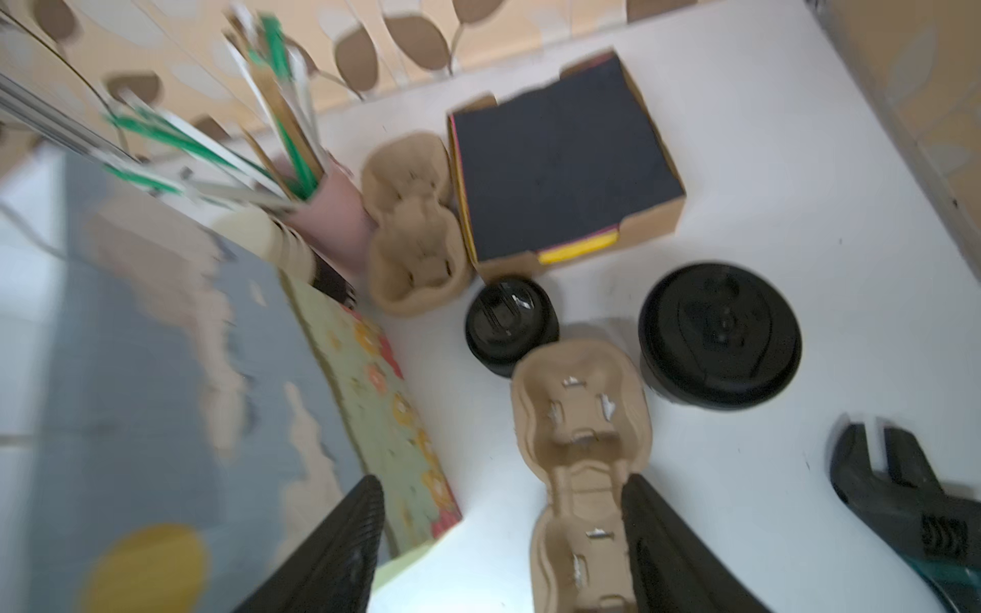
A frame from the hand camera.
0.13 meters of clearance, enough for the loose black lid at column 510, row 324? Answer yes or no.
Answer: yes
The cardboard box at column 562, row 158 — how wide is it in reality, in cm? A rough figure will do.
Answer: 21 centimeters
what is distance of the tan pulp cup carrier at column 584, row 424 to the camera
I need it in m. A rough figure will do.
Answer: 0.32 meters
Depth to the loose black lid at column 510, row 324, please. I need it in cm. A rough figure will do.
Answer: 32 centimeters
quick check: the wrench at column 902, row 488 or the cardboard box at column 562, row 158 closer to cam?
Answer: the wrench
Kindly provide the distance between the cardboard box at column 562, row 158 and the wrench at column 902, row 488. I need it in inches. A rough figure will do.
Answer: 14 inches
